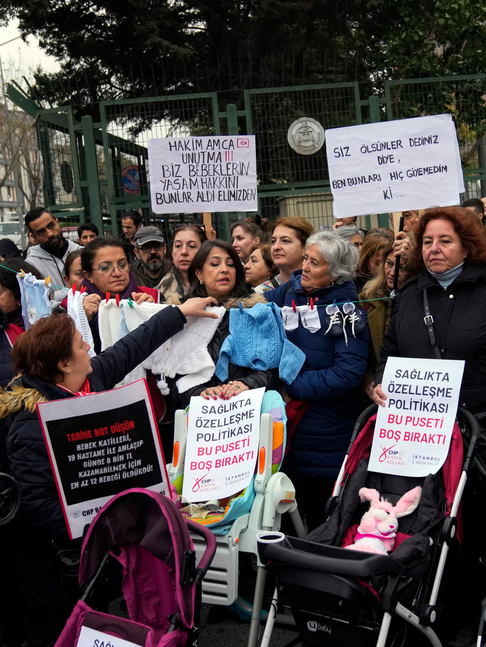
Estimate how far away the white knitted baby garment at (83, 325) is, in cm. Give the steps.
Edge pixels: (80, 291), (91, 356)
Physical span ≈ 40.0 cm
Apparent span = √((91 − 80)² + (356 − 291)²) = 66 px
Focal length ≈ 800 px
Depth = focal length × physical span / apparent span = 800 × 40.0 / 66 = 484.8 cm
